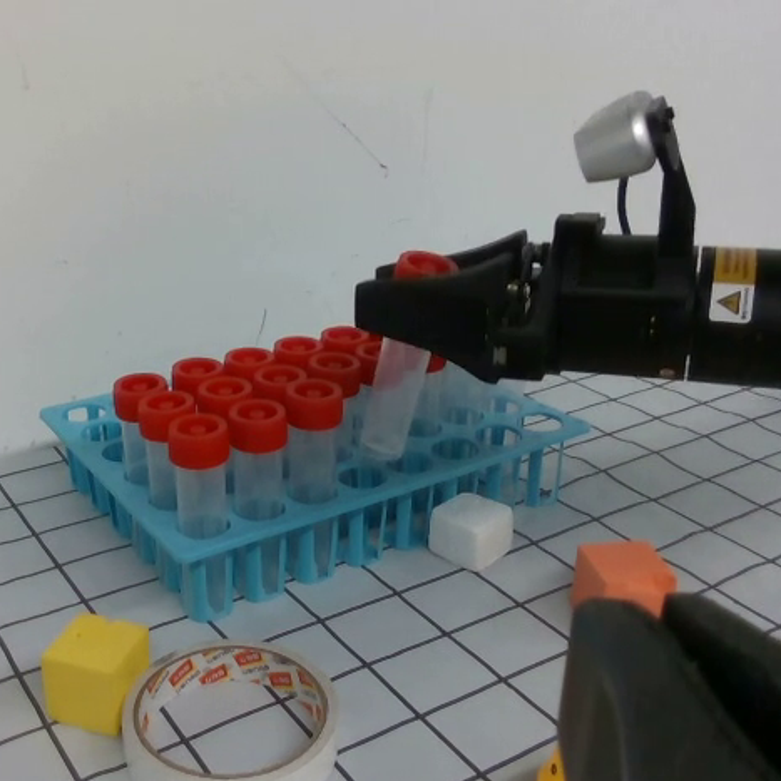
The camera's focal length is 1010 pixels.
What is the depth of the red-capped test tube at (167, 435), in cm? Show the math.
Actual size ≈ 6.3 cm
Edges: (167, 390), (167, 509)
Apparent size = 509 - 390 = 119 px
Distance = focal length * actual size / apparent size = 1010 * 6.3 / 119 = 53.5 cm
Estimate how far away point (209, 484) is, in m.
0.501
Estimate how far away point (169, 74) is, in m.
0.691
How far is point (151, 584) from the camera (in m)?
0.568
